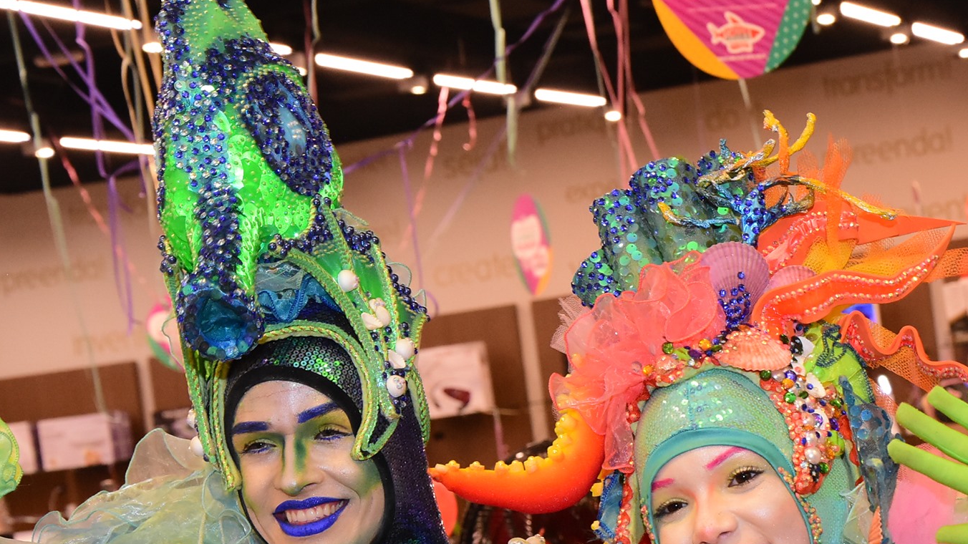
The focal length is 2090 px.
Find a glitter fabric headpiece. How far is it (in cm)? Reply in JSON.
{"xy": [732, 310], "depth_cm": 206.9}
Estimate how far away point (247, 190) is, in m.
2.164
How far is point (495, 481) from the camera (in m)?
2.207
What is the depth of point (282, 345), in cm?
219.0
